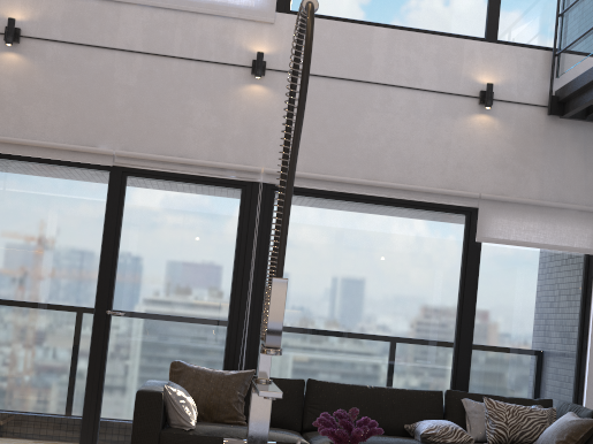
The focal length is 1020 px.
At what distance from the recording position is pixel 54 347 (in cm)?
727

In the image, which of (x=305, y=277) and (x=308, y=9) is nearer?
(x=308, y=9)

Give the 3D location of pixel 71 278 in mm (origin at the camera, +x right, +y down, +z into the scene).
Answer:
(-1575, 406, 7326)

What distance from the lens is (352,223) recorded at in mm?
7543

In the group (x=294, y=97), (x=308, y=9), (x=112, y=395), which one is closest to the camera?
(x=308, y=9)

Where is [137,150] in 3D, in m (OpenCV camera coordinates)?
(-1.12, -0.51, 7.38)

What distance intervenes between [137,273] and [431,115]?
2.43 metres

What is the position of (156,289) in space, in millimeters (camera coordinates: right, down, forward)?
(-999, 485, 7382)

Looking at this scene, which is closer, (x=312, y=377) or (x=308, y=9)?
(x=308, y=9)

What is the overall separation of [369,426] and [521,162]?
3.24 metres

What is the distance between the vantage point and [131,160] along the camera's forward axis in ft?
24.1

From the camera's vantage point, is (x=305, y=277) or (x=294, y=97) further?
(x=305, y=277)

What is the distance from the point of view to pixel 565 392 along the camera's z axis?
755 centimetres

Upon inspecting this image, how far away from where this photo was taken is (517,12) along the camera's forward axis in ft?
25.5

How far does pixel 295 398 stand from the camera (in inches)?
268

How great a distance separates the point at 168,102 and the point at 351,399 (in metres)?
2.48

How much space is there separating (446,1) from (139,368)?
3544mm

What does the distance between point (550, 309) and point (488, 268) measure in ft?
1.89

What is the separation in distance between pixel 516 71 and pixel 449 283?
1680 mm

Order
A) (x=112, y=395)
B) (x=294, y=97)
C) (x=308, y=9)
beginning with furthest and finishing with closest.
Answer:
1. (x=112, y=395)
2. (x=294, y=97)
3. (x=308, y=9)

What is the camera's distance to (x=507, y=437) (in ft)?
21.3

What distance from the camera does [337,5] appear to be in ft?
25.2

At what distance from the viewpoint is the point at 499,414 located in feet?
21.6
